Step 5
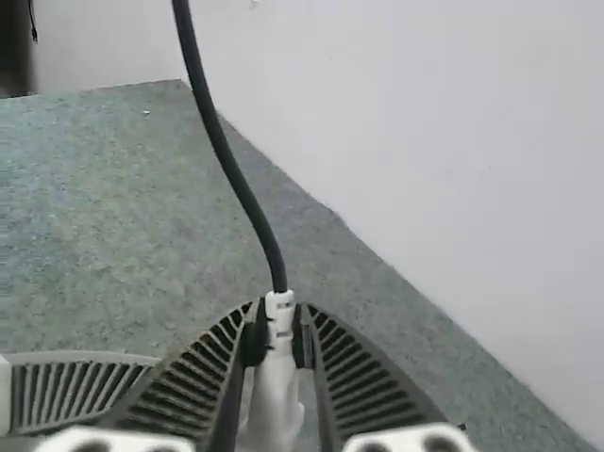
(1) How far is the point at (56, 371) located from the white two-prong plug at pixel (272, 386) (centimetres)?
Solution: ~7 centimeters
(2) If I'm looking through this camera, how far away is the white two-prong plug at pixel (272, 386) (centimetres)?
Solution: ~11 centimeters
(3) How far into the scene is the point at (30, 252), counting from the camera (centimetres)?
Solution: ~40 centimeters
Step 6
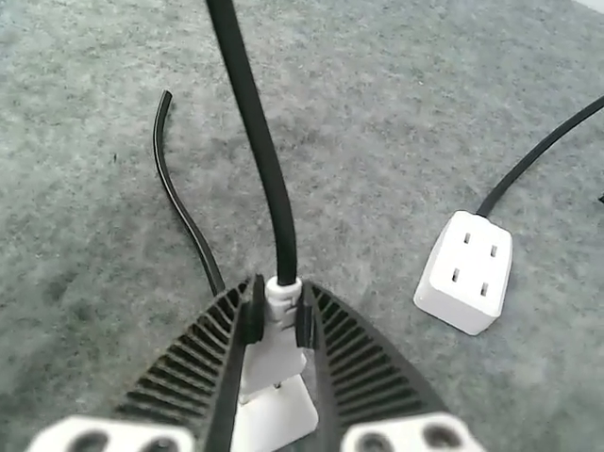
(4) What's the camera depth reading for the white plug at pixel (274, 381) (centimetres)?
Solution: ~14 centimeters
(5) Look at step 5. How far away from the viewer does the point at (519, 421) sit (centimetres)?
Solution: ~44 centimeters
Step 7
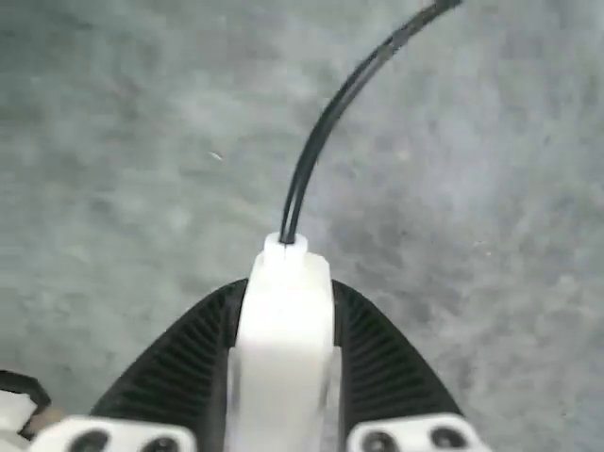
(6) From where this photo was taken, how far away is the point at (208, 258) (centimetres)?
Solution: ~17 centimeters
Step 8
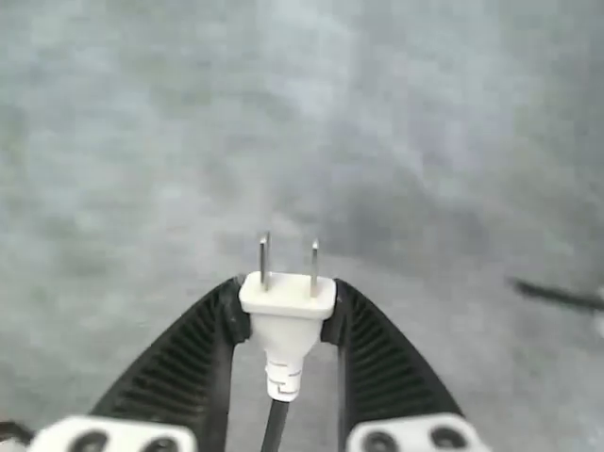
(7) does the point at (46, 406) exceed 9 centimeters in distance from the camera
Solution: yes
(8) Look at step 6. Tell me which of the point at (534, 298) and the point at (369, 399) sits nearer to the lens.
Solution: the point at (369, 399)
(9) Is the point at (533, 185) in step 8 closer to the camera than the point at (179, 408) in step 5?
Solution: no
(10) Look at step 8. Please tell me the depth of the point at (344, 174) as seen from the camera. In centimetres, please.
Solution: ~15 centimeters
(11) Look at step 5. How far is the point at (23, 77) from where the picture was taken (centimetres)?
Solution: ~120 centimeters
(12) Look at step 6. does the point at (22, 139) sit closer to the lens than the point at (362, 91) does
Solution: yes
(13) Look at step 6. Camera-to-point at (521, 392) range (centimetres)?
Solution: ~17 centimeters
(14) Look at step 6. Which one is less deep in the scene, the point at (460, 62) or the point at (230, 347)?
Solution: the point at (230, 347)
